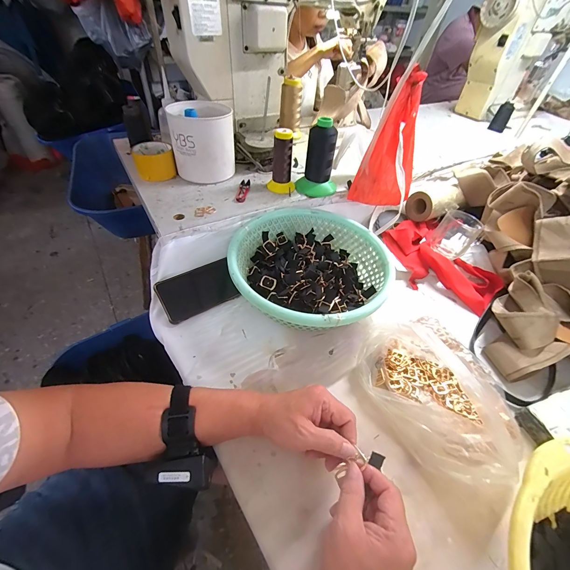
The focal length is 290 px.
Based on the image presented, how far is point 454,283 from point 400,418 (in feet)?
0.980

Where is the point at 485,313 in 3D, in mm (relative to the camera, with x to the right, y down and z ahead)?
(350, 49, 503)

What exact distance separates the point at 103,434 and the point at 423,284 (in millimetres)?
563

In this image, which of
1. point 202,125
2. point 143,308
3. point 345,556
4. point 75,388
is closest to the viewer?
point 345,556

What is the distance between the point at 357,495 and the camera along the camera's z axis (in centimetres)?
27.4

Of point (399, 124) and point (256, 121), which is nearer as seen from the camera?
point (399, 124)

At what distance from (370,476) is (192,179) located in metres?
0.619

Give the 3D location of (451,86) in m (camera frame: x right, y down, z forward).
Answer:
(0.951, -1.135, 1.644)

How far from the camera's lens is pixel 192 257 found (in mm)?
515

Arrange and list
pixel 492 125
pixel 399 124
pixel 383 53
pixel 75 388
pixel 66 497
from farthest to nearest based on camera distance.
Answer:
1. pixel 492 125
2. pixel 383 53
3. pixel 399 124
4. pixel 66 497
5. pixel 75 388

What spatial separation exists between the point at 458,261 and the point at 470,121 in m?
0.984

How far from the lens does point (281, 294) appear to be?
1.451ft

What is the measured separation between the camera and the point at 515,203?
54.3cm

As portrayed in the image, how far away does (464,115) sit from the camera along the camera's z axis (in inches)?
49.16

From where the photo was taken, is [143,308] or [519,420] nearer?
[519,420]

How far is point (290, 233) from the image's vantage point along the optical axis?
0.587 meters

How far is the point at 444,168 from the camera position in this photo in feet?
2.539

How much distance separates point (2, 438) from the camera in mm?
248

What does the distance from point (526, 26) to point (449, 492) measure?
55.56 inches

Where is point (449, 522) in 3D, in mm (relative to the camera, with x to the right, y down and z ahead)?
(182, 262, 318)

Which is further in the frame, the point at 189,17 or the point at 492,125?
the point at 492,125

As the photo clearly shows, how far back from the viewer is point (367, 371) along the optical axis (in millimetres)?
406

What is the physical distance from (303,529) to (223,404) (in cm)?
15.2
